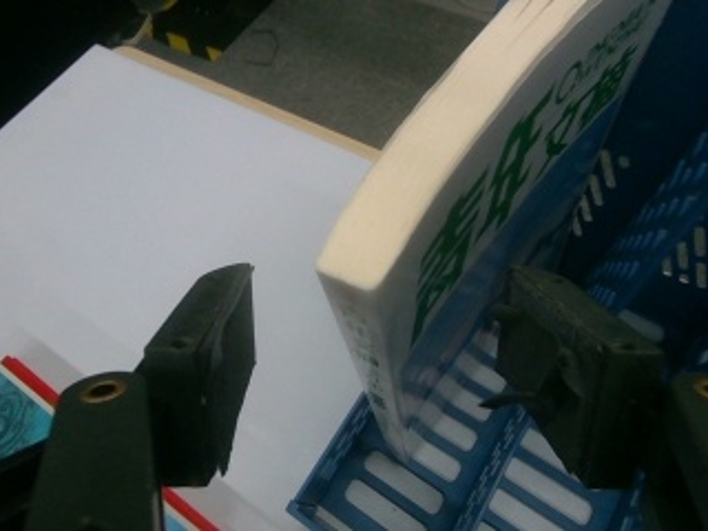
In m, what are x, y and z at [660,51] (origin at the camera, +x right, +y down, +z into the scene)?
(0.138, -0.096, 0.222)

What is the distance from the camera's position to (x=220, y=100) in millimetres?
505

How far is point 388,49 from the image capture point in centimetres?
144.0

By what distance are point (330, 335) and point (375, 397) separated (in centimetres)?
17.8

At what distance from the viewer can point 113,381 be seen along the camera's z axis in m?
0.066

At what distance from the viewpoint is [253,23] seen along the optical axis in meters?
1.536

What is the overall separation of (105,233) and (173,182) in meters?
0.080

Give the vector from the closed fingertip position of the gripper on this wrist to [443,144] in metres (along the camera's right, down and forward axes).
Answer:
(0.020, -0.038, 0.015)

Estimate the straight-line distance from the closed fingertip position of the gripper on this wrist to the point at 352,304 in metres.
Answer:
0.011

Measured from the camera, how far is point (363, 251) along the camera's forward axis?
0.115 m

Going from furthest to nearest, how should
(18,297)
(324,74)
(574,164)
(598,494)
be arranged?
(324,74) → (18,297) → (598,494) → (574,164)

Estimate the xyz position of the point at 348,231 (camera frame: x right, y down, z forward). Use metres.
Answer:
(-0.001, -0.008, 0.117)

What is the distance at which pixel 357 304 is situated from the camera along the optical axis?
0.394ft

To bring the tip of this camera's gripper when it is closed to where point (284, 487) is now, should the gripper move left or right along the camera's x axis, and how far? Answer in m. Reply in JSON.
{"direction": "left", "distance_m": 0.053}

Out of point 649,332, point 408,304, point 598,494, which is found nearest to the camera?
point 408,304

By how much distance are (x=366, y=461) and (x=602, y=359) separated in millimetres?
296

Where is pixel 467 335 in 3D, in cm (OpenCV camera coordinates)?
(6.0, 3.7, 25.6)

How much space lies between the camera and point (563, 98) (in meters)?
0.175

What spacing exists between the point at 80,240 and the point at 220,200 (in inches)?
5.34

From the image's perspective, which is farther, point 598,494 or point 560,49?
point 598,494

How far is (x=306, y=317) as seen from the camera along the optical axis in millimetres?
391

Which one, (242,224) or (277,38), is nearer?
(242,224)

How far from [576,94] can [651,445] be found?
0.486 ft

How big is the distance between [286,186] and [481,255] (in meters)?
0.291

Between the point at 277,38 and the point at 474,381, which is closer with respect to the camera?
the point at 474,381

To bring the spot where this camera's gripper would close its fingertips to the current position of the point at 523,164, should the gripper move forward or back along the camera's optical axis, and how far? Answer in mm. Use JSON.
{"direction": "forward", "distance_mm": 63}

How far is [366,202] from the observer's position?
0.395ft
